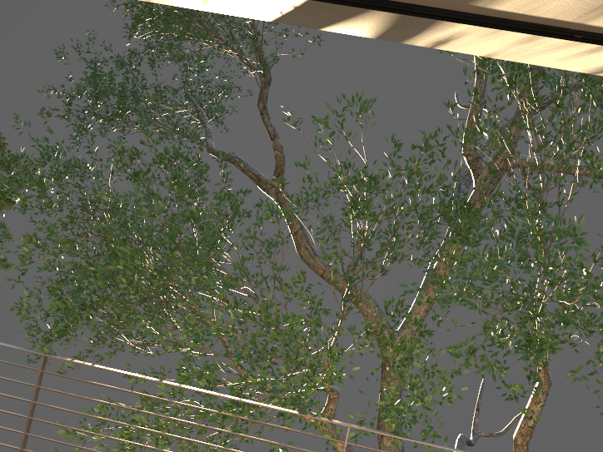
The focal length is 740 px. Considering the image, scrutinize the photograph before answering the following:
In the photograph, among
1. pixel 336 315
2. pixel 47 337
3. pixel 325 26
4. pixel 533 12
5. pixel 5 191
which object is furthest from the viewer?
pixel 5 191

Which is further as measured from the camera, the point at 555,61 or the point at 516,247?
the point at 516,247

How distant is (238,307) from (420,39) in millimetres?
4933

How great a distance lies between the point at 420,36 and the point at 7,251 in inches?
273

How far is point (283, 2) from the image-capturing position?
10.4 feet

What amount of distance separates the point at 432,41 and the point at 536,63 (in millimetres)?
501

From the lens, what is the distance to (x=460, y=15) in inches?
107

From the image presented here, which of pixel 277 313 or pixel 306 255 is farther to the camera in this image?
pixel 306 255

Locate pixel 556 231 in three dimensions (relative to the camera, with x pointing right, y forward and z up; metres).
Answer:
(2.00, 5.63, -0.04)

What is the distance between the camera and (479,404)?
14.4 m

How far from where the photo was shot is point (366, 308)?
1158cm

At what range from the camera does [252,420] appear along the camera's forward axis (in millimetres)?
3718

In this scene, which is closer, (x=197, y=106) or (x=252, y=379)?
(x=252, y=379)

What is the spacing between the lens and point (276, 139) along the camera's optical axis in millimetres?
10852

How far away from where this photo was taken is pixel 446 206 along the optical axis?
708cm

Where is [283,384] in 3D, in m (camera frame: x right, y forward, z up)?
(-0.15, 6.19, -1.34)

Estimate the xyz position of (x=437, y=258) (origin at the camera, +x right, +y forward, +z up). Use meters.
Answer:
(1.09, 5.82, -0.26)

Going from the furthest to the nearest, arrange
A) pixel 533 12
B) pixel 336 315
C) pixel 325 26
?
pixel 336 315 → pixel 325 26 → pixel 533 12

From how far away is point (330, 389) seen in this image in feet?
28.8

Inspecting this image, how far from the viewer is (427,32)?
3181 millimetres

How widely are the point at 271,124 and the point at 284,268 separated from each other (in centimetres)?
354

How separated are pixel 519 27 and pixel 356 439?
4540mm

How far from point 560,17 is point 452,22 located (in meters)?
0.44
